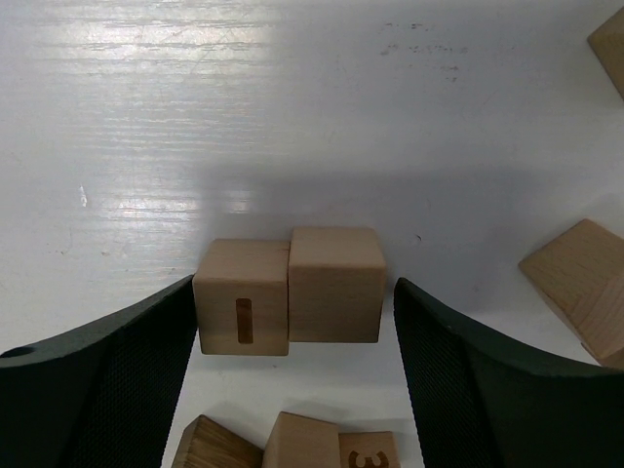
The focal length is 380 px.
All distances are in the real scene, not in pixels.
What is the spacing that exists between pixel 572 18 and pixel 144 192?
15.0cm

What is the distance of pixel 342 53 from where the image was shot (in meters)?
0.12

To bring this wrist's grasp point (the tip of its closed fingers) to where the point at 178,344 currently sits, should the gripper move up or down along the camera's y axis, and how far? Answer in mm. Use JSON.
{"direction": "down", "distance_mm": 18}

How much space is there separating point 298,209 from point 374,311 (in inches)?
1.80

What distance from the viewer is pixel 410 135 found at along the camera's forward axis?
12.8cm

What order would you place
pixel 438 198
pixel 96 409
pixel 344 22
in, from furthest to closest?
pixel 438 198, pixel 344 22, pixel 96 409

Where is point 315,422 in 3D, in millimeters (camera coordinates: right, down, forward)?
(2, 89, 181)

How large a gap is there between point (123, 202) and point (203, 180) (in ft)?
0.10

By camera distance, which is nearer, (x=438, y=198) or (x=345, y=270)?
(x=345, y=270)

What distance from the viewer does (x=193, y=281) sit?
0.386ft

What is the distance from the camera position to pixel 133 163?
0.13 metres

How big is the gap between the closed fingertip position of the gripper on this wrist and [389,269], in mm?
37

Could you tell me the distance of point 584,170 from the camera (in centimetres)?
13.2

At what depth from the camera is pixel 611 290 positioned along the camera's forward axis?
0.12 meters

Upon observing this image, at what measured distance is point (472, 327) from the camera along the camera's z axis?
9.4cm

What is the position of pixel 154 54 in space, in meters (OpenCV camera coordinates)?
(-0.049, -0.057, 0.119)

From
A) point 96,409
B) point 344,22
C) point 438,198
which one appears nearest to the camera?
point 96,409

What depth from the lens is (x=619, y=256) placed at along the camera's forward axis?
11.9cm

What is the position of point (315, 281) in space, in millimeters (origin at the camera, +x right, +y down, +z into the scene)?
(1, 14, 117)

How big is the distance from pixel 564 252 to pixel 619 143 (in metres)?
0.04

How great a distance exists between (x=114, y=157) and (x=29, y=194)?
0.122 ft

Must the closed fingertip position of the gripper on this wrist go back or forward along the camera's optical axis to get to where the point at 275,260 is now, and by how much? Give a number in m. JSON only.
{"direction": "back", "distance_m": 0.021}

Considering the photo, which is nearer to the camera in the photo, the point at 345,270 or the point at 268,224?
the point at 345,270

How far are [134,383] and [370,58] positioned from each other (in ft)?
0.37

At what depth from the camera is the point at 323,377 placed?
0.566 feet

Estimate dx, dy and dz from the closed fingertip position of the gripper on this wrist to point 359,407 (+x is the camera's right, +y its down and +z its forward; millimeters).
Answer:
(29, 63, 30)

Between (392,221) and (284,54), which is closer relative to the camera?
(284,54)
